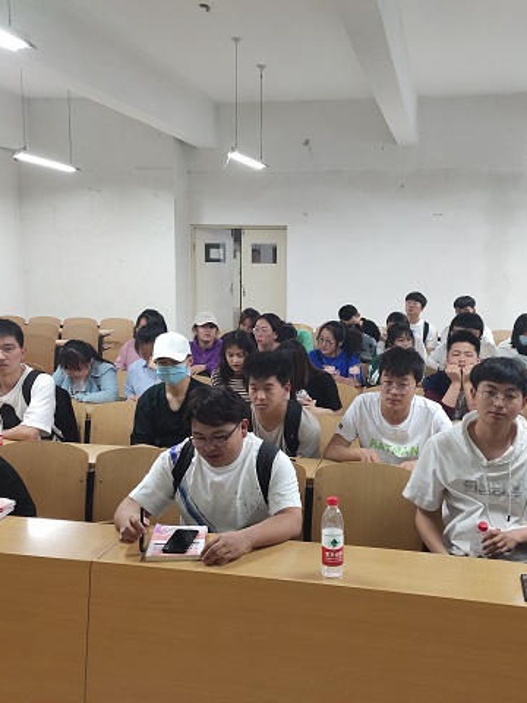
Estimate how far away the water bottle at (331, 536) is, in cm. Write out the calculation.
Edges: (333, 495), (333, 578)
Actual size ≈ 23.2 cm
Size in the image = 578 - 495 = 83 px
Focal length ≈ 620 px
Depth = focal length × actual size / size in the image = 620 × 23.2 / 83 = 173.3 cm
